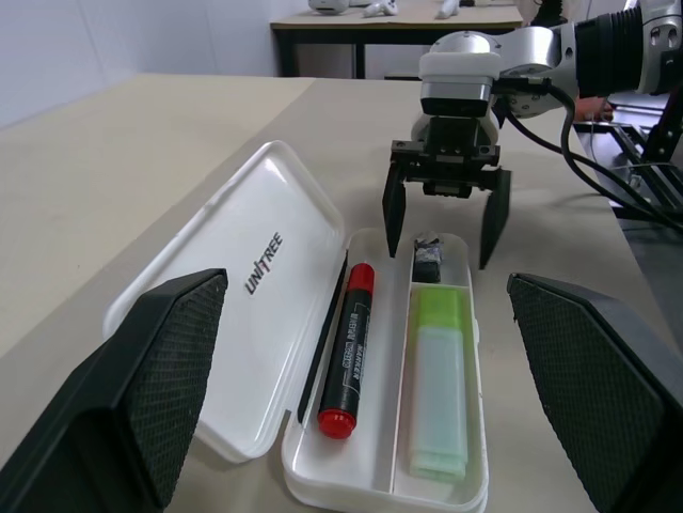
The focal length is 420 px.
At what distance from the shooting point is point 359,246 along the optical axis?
311mm

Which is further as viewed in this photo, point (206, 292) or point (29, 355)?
point (29, 355)

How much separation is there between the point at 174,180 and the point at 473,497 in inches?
15.60

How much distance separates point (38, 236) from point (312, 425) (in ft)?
1.022

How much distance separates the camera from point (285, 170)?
27.8 cm

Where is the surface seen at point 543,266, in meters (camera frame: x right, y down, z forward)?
(0.145, 0.006, 0.301)

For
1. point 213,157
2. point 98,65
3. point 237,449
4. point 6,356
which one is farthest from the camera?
point 98,65

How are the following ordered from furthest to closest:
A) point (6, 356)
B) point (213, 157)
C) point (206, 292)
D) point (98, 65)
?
point (98, 65)
point (213, 157)
point (6, 356)
point (206, 292)

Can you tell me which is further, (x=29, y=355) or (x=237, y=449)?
(x=29, y=355)

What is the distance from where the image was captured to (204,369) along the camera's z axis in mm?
85

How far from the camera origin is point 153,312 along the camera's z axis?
7.0cm

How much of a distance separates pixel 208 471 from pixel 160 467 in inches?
5.56

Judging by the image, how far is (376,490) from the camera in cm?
17.8

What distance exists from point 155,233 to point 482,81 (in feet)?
0.917

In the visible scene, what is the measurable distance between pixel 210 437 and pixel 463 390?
0.121 m

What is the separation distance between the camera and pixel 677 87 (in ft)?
0.932

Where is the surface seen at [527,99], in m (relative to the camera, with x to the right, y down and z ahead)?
(0.144, -0.123, 0.323)

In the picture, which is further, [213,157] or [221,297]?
[213,157]

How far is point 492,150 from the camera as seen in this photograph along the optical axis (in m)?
0.283

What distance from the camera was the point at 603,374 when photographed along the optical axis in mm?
67

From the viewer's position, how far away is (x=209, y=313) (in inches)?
3.54

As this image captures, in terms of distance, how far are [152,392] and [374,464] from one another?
0.492ft

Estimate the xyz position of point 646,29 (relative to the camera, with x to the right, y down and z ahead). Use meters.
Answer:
(0.201, -0.152, 0.274)
